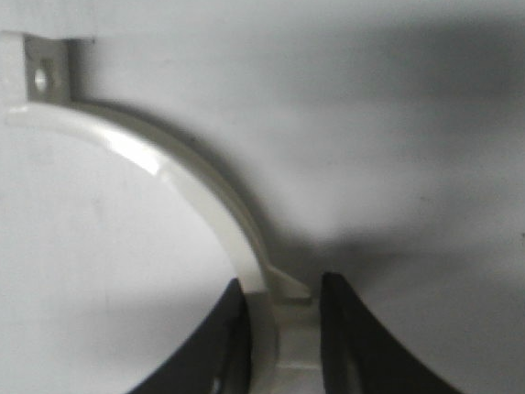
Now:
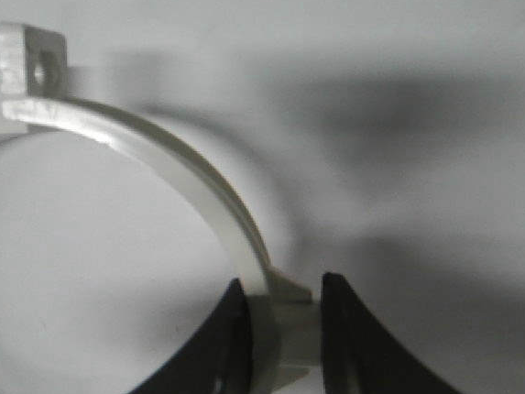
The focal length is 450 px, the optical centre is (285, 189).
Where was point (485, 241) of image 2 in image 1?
out of view
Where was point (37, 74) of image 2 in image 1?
moved
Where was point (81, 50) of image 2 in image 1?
out of view
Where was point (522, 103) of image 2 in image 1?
out of view
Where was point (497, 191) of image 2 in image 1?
out of view
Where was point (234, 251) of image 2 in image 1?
moved
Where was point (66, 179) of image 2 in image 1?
out of view
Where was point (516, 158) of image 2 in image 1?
out of view
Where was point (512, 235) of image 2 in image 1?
out of view
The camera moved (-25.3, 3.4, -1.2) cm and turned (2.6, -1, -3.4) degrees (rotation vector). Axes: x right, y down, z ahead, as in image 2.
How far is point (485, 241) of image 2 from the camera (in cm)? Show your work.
Same point in image 1: out of view, so can't triangulate
Estimated depth ≈ 14.6 cm
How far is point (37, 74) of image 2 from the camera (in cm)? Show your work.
Same point in image 1: it moved, so can't triangulate
Estimated depth ≈ 10.2 cm
